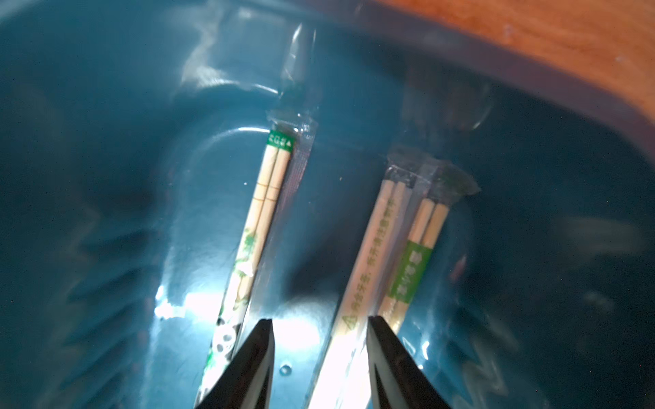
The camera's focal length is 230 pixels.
I'd like the distance from the camera to pixel (x=290, y=278). [millimetres] Leave out the unit. 110
how far is pixel (x=350, y=289) from pixel (x=337, y=199) in real life
[millimetres] Leave out the unit. 40
Pixel (x=375, y=294) nearer to the lens than pixel (x=81, y=287)? (Y/N) N
Let me know the depth of pixel (x=350, y=289). [millimetres] Leave out the unit. 109
From the camera, how far is pixel (x=415, y=298)? [millimetres] Leave out the unit. 114
